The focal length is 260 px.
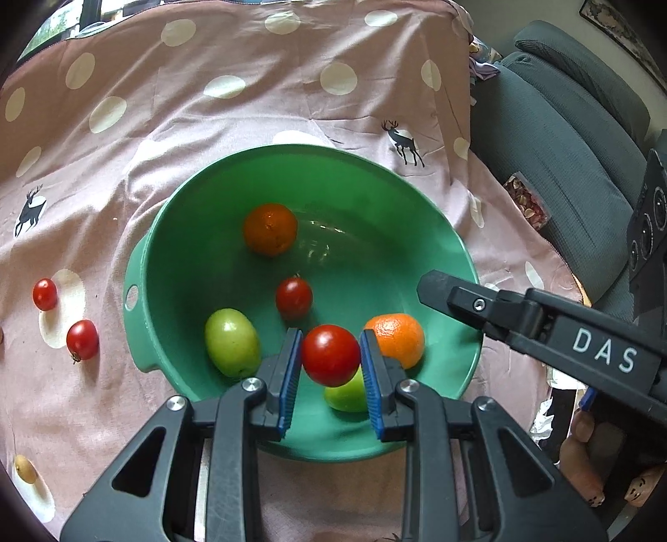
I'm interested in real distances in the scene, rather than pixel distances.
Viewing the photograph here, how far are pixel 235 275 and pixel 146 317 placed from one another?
0.10 m

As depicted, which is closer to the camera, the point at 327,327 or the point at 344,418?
the point at 327,327

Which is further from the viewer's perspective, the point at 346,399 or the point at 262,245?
the point at 262,245

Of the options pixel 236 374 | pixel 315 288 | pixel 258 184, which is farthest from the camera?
pixel 315 288

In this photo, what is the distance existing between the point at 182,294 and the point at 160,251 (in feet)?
0.12

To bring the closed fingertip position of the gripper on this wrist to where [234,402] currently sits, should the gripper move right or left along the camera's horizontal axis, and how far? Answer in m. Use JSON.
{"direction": "left", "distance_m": 0.031}

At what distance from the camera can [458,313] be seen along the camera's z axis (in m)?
0.10

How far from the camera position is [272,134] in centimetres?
30.5

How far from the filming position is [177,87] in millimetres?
263

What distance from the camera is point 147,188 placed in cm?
17.1

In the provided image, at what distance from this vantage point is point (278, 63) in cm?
33.2

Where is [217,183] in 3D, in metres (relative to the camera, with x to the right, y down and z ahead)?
(-0.078, -0.060, 0.152)

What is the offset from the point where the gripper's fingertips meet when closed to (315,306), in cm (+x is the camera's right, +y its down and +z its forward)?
(-1.5, -0.8, 7.0)

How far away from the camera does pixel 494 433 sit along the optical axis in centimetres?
5.2

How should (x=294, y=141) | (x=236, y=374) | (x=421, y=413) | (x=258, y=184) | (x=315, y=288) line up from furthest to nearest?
(x=294, y=141), (x=315, y=288), (x=258, y=184), (x=236, y=374), (x=421, y=413)

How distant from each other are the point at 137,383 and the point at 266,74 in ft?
1.52

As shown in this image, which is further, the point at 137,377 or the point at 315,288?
the point at 315,288

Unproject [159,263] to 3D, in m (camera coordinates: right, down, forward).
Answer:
(-0.091, -0.005, 0.111)

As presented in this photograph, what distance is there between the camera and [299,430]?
5.18 inches

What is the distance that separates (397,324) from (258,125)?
1.050 feet

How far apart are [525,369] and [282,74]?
0.58m

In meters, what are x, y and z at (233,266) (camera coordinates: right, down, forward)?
(-0.078, -0.005, 0.187)

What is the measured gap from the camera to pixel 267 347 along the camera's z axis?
17.1 centimetres

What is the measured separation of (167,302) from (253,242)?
86mm

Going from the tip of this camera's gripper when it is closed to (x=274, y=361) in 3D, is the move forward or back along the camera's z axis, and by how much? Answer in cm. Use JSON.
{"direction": "back", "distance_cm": 3.4}

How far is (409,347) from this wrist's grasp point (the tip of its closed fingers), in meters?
0.06

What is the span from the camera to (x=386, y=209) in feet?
0.71
